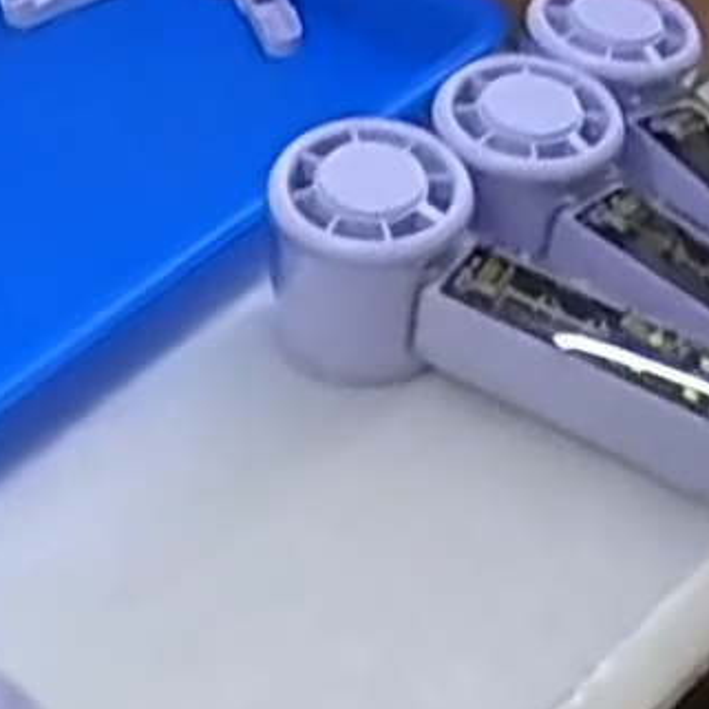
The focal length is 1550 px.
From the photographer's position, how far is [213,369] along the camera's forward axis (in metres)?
0.481

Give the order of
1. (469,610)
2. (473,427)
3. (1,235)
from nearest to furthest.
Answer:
(469,610) → (473,427) → (1,235)

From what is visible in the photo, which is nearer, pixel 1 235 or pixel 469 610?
pixel 469 610

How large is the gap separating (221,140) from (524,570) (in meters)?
0.206

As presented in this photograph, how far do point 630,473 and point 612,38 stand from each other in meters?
0.149

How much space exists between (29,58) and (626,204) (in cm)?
25.0

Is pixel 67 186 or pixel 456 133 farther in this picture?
pixel 67 186

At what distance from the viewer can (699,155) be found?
1.590 feet

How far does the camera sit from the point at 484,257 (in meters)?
0.444

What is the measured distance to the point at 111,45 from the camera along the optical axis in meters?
0.592

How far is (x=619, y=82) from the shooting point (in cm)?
48.3

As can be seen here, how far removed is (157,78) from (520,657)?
283mm

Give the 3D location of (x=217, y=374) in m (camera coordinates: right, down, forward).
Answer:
(-0.042, 0.006, 0.480)

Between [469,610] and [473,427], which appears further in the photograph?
[473,427]

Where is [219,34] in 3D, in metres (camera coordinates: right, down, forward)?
(-0.051, -0.122, 0.592)

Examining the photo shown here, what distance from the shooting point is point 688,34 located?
505 millimetres

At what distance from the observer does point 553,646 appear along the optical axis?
1.290ft

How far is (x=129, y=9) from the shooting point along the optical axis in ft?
1.988

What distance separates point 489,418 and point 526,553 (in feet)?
0.154

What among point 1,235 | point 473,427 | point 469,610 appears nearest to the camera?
point 469,610

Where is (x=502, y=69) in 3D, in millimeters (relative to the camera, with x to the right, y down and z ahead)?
(46, -89, 481)

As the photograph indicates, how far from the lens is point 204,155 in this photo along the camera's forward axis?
536 millimetres

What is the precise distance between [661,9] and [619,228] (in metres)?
0.100
